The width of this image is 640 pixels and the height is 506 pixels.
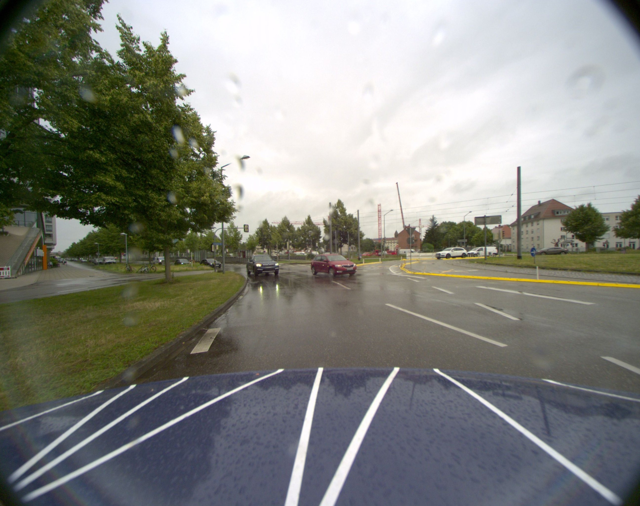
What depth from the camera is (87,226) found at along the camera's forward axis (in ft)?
25.5

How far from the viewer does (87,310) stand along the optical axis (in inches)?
312

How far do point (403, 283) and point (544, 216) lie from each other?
97.4m

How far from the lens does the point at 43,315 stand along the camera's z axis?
7323 mm

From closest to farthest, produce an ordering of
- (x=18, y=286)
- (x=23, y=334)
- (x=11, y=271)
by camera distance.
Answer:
(x=23, y=334), (x=18, y=286), (x=11, y=271)

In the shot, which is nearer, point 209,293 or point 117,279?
point 209,293

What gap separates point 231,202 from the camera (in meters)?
12.9

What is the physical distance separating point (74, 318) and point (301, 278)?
10.2m

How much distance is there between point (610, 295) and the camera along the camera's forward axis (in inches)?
255

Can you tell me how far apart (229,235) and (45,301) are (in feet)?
121

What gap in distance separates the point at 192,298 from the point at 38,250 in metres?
39.4

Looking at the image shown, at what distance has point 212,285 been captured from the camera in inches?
502

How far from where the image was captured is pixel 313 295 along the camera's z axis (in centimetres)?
853

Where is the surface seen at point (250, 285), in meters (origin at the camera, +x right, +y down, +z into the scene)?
(-4.11, 1.73, 13.14)

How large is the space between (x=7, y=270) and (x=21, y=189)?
20600 mm

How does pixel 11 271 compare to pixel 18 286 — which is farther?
pixel 11 271

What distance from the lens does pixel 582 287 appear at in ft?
24.6

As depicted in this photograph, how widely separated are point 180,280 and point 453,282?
18.3 metres

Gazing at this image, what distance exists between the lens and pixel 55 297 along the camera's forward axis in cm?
1077

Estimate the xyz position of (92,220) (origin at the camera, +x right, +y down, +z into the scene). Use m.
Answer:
(-8.06, -1.23, 7.91)

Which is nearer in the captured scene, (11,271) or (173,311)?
(173,311)

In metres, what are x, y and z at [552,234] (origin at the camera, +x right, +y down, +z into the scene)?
(77.64, -7.01, 75.40)

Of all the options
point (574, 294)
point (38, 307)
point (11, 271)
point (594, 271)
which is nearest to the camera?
point (574, 294)
